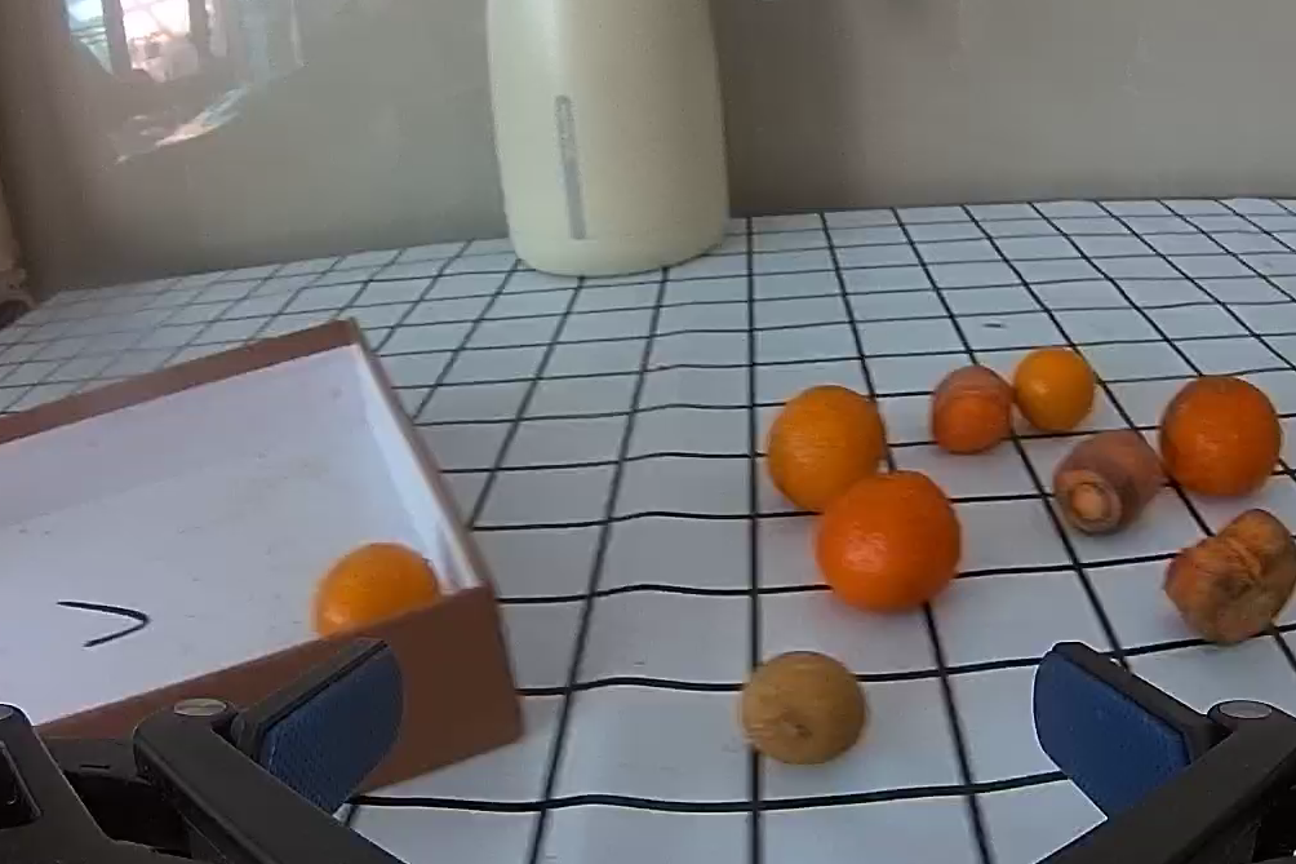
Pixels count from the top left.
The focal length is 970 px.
Report the point-to-point distance between the small orange at x=890, y=536 and the box at x=0, y=559. Answer in inches. 13.1
To grasp the small orange at x=890, y=536, what opening width is needed? Answer in inches. 1.6
Estimate the camera's range to the box. Answer in inches. 11.8
